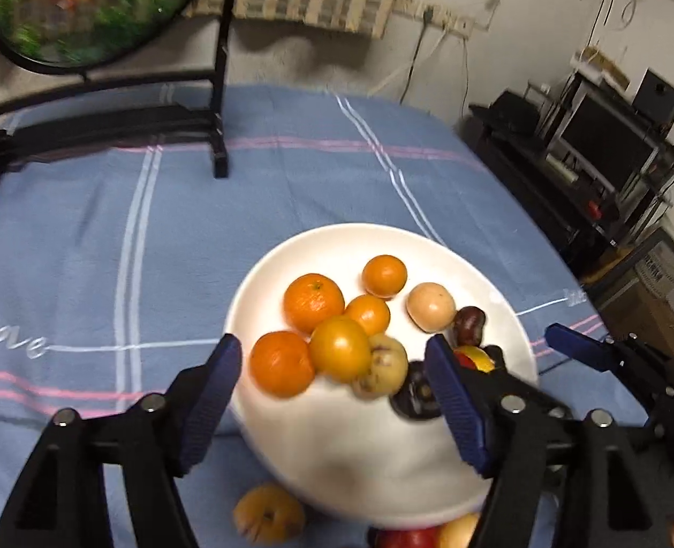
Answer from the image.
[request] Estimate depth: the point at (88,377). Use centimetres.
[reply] 17.9
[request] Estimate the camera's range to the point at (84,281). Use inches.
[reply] 8.6
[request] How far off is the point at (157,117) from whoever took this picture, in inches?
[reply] 12.7
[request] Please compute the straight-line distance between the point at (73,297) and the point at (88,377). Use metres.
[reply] 0.072
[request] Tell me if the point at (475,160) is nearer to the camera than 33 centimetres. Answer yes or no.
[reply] no
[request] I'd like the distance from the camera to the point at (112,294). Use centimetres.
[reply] 22.2
